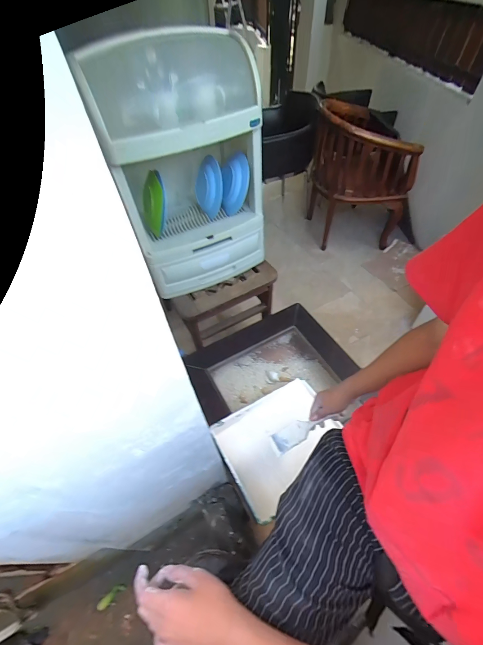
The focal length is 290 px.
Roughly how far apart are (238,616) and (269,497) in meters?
0.42

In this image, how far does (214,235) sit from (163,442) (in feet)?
2.48

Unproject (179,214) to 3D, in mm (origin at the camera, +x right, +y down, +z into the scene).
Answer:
(-238, -415, 1128)

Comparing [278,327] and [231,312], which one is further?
[231,312]

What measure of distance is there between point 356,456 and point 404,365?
15.1 cm

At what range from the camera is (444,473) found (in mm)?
217

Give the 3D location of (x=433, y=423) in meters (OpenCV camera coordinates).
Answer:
(0.158, 0.083, 0.240)

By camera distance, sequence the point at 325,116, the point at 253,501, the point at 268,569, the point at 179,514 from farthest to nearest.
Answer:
1. the point at 325,116
2. the point at 179,514
3. the point at 253,501
4. the point at 268,569

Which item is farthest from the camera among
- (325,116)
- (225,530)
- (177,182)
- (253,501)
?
(325,116)

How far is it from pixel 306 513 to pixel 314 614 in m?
0.10

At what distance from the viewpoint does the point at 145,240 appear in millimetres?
988

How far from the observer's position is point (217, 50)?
0.77m

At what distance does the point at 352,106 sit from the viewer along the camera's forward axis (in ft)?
5.54

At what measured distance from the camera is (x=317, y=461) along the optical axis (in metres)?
0.46

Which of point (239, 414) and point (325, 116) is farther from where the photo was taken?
point (325, 116)

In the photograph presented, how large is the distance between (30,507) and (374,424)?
1.737ft

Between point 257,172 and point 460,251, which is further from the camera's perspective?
point 257,172

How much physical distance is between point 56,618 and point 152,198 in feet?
5.15

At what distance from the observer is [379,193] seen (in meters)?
1.70

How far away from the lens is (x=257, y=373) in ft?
3.72

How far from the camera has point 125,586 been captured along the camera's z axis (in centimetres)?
112.6

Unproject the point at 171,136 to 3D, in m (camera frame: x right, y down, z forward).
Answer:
(-0.188, -0.496, 0.781)

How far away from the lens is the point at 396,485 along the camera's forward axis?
0.883 feet
